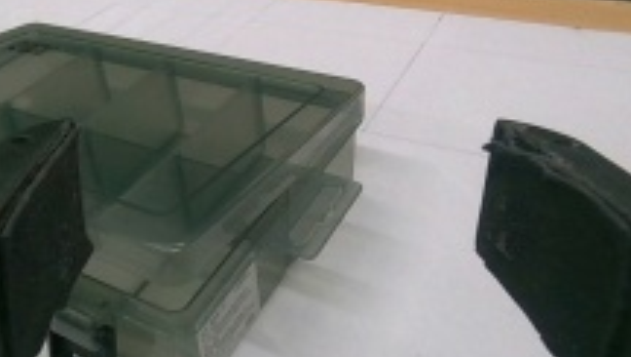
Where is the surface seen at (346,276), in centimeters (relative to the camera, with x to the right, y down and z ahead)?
(1.1, 3.6, 24.3)

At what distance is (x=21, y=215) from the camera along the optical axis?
0.073 m

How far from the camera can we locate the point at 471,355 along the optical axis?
215mm

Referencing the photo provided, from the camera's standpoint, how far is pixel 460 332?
0.729 feet

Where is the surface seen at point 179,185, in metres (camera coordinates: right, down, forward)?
(-0.048, 0.003, 0.220)

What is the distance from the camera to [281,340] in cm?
21.9

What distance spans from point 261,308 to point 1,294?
0.166 meters

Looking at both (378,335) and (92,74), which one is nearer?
(378,335)

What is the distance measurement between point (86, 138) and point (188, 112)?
64mm

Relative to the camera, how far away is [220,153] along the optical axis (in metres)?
0.245

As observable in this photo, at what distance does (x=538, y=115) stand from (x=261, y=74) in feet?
0.466

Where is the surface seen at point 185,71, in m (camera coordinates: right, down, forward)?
(-0.062, -0.050, 0.294)

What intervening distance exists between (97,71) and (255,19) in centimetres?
15.1

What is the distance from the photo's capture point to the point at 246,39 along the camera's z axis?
0.411 meters

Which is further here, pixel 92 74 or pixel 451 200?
pixel 92 74

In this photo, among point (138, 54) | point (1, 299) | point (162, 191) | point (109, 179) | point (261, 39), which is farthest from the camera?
point (261, 39)

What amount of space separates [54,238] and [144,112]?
209 millimetres

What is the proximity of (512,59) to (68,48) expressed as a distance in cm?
24.5

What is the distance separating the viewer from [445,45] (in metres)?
0.391

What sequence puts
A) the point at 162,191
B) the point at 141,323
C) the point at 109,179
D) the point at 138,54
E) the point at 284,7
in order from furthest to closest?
the point at 284,7 → the point at 138,54 → the point at 109,179 → the point at 162,191 → the point at 141,323

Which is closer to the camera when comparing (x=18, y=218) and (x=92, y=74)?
(x=18, y=218)

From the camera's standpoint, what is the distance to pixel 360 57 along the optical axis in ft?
1.256

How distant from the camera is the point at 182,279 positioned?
183 mm
